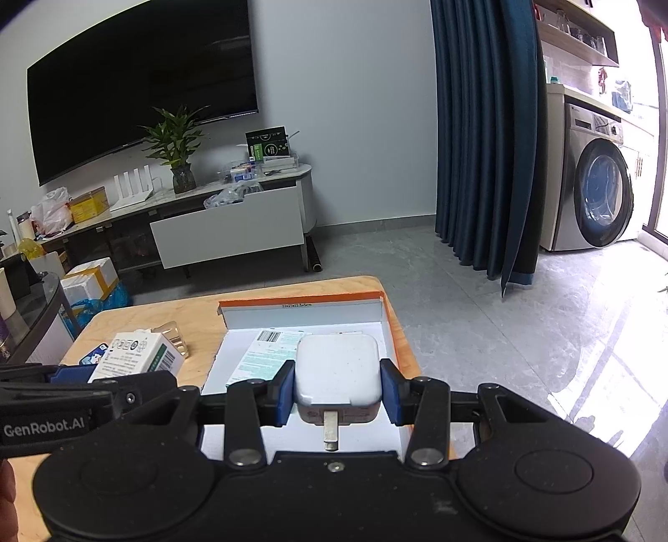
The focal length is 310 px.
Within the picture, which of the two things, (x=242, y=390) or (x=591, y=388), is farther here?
(x=591, y=388)

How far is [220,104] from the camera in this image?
3.900 ft

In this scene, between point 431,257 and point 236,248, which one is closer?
point 236,248

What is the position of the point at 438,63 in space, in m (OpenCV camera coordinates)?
(0.489, -1.106, 1.132)

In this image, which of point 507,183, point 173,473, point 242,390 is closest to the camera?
point 173,473

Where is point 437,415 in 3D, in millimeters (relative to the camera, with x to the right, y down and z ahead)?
(26, 32, 74)

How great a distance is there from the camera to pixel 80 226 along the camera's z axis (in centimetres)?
109.6

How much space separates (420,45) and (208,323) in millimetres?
1628

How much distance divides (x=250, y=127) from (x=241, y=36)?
493 millimetres

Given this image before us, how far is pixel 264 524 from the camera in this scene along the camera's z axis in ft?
0.127

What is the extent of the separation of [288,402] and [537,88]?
116.3 centimetres

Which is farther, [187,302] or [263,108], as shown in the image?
[263,108]

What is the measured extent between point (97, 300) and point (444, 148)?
1.711 meters

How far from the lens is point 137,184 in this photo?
1.293 meters

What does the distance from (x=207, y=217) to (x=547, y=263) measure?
158.2cm

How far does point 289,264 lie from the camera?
4.885 ft

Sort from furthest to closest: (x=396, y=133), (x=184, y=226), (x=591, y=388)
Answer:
(x=396, y=133) → (x=184, y=226) → (x=591, y=388)

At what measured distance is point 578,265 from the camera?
1.267 m

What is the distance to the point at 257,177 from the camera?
1191 millimetres

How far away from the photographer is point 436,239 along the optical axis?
1.612 m

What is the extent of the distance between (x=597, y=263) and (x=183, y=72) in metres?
2.357

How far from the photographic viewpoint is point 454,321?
1.018 meters

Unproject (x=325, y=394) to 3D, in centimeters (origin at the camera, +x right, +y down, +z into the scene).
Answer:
(-0.4, 3.9, 11.4)
